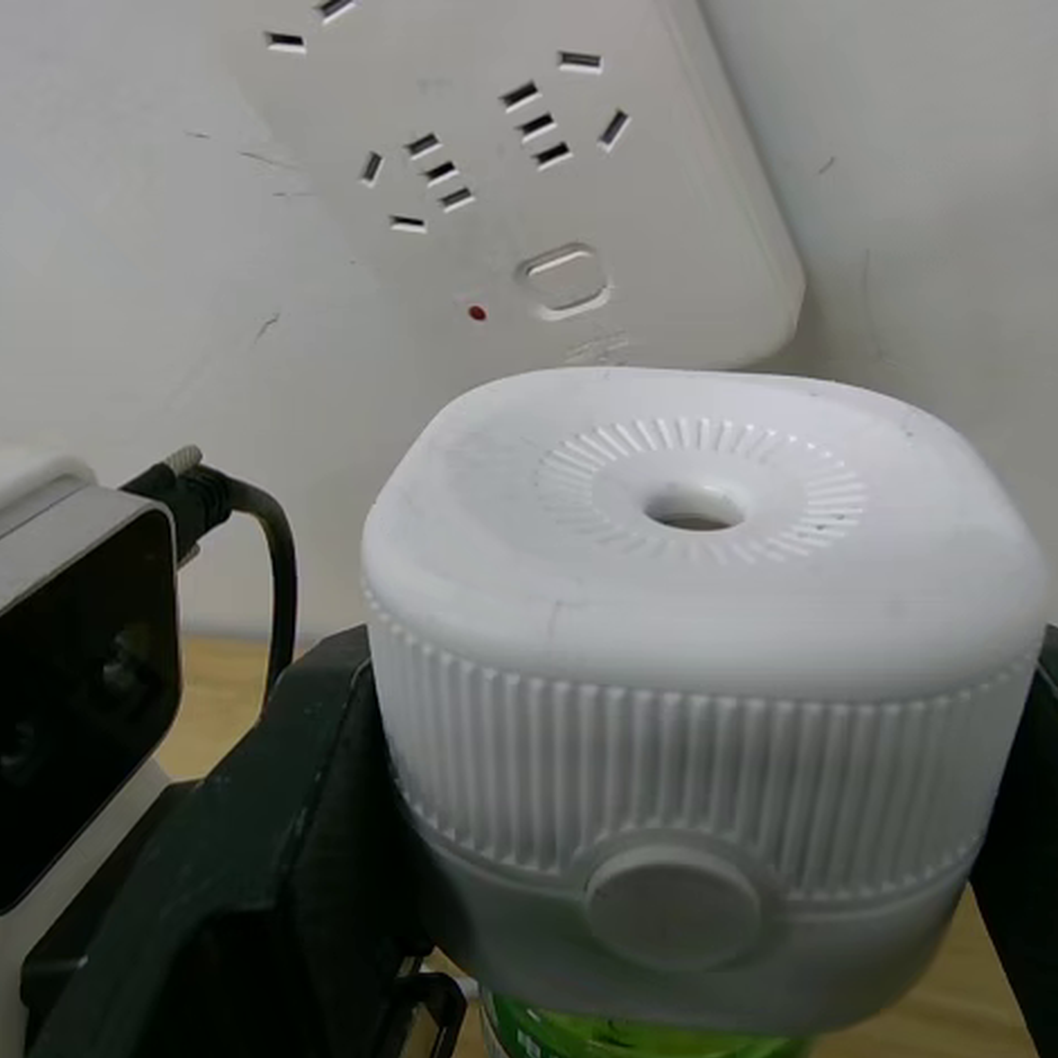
Query: Which way across the photo must the green liquid bottle be dragged so that it reaches the white rounded plastic heater? Answer right or left.
Result: right
Query: Would a 6.1 cm gap between the fingers be too small for the white rounded plastic heater? Yes or no?
Result: no
Query: As seen in the frame, should the green liquid bottle be carried up or down to reach the white rounded plastic heater?
Result: up
